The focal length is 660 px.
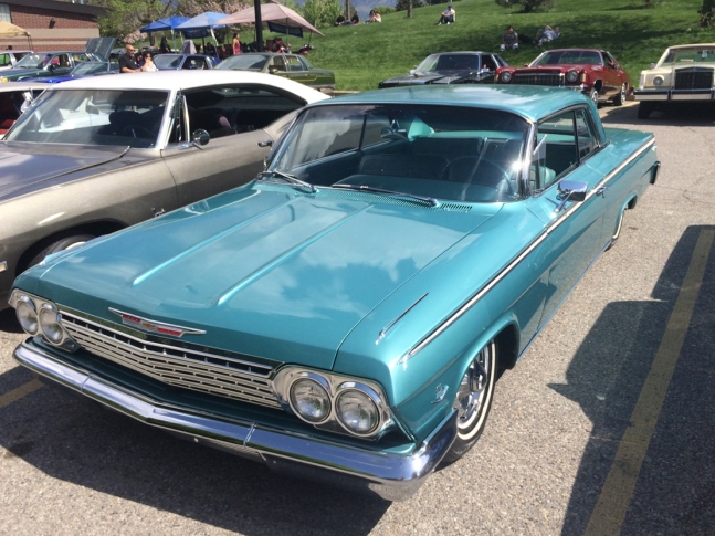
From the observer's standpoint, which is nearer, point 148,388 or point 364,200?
point 148,388

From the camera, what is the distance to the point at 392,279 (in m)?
2.58

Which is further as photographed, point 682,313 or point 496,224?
point 682,313

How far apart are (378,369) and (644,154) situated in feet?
13.8

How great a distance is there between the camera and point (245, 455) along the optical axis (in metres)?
2.37

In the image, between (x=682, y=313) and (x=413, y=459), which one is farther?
(x=682, y=313)

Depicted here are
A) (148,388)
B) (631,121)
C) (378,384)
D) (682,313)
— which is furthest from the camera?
(631,121)

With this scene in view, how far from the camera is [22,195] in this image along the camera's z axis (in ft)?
13.5

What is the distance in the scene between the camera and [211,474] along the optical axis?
286cm

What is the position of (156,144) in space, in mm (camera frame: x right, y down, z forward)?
(-1525, -939, 5032)

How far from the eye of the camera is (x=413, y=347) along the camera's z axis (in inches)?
88.3

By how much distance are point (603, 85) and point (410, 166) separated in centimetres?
1228

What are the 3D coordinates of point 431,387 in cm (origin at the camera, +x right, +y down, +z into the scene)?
(26, 42, 230)

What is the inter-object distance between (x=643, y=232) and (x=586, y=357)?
2.64 meters

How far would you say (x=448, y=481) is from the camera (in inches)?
109

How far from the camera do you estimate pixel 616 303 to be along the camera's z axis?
14.6 feet

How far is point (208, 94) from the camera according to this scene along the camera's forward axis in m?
5.54

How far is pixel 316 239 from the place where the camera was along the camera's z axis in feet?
9.76

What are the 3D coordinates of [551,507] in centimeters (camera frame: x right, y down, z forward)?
(77, 95, 259)

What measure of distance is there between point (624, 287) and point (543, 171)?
1.57 m

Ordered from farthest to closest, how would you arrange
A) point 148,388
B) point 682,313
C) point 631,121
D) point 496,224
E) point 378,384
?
point 631,121
point 682,313
point 496,224
point 148,388
point 378,384

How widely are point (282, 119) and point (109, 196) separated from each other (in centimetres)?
220

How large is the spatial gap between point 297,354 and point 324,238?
2.84 ft
